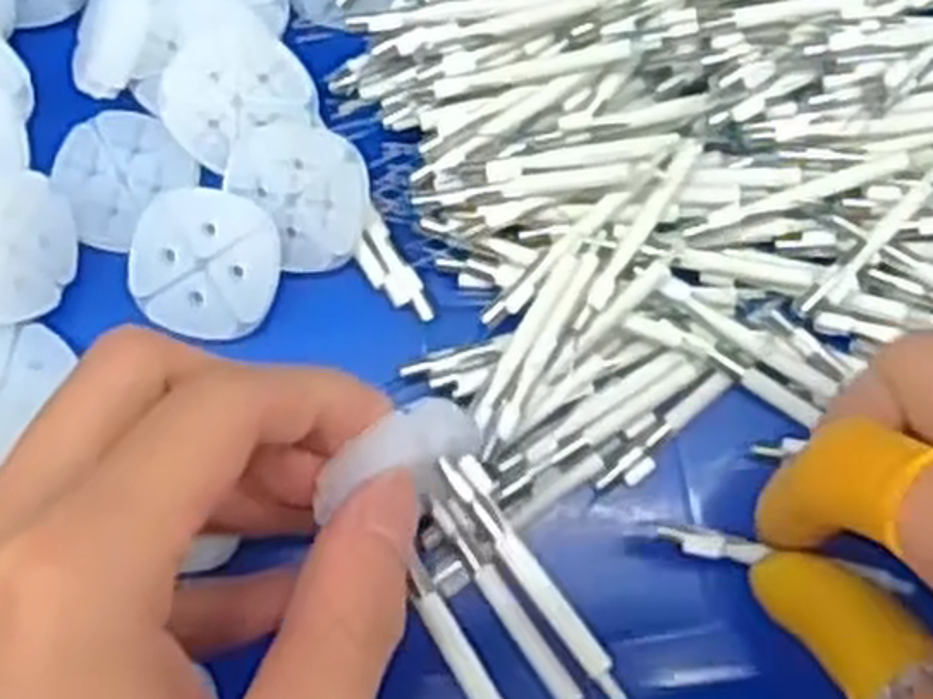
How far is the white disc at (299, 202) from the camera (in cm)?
31.4
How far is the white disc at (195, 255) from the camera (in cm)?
30.6
